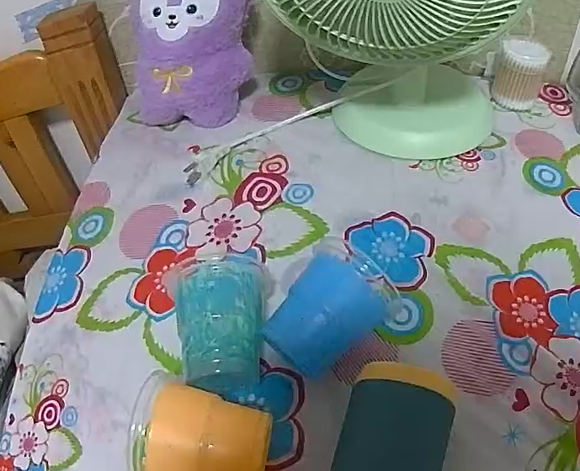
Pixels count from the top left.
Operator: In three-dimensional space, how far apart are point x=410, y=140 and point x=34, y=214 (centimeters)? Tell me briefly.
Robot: I'd say 62.7 cm.
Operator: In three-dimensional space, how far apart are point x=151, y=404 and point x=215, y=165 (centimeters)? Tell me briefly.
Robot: I'd say 29.2 cm.
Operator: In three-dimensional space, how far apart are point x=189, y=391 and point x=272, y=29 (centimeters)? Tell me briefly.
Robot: I'd say 45.0 cm.
